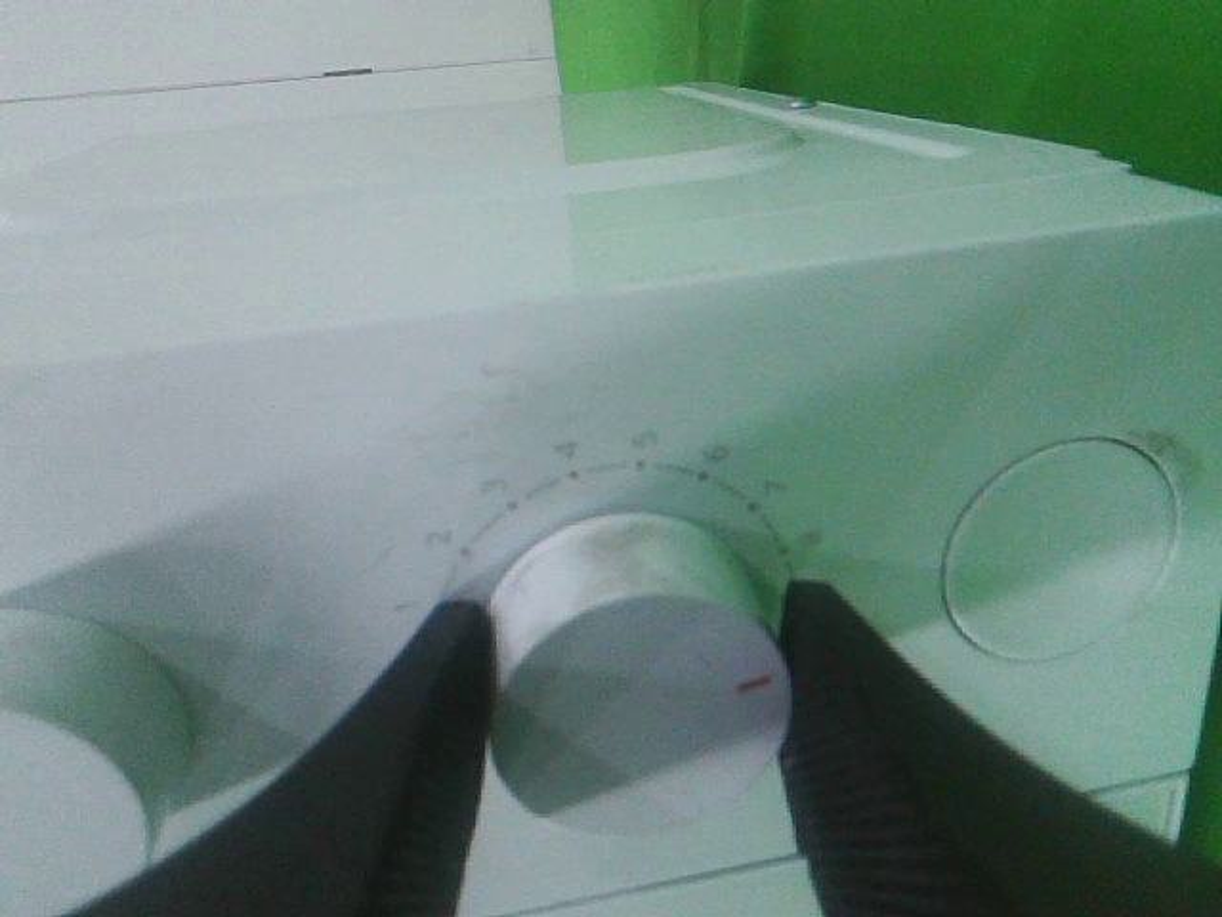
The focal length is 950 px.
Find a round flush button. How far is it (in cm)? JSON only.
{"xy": [1060, 545], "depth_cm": 12.7}
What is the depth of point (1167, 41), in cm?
15.4
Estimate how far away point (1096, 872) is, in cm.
6.4
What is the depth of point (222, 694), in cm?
12.0
